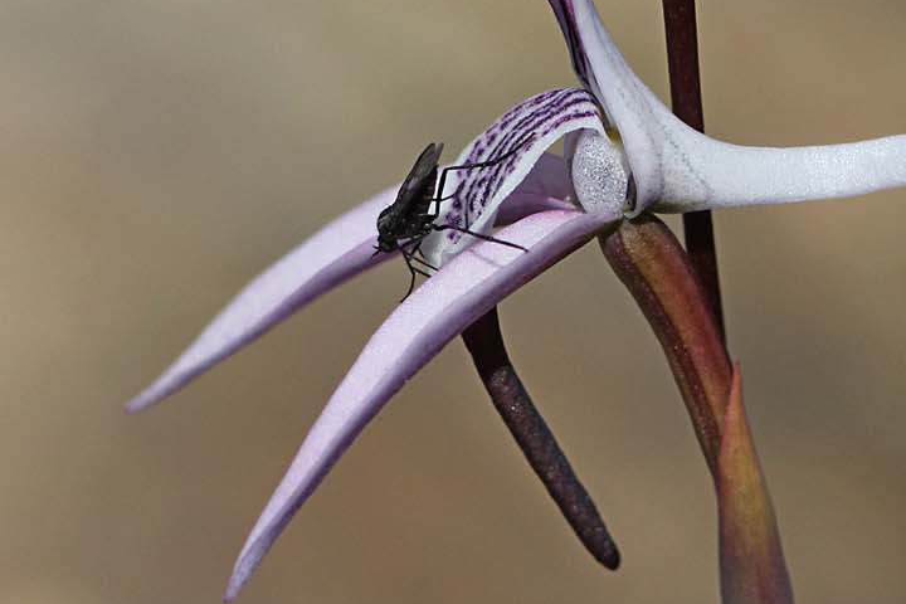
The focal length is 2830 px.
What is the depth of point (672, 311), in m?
0.100
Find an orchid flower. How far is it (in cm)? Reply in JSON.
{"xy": [536, 195], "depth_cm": 10.4}
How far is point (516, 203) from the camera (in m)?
0.104
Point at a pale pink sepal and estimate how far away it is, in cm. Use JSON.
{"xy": [410, 356], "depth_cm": 9.5}
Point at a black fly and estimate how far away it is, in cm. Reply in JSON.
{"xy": [423, 213], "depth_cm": 10.3}
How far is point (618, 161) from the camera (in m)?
0.100
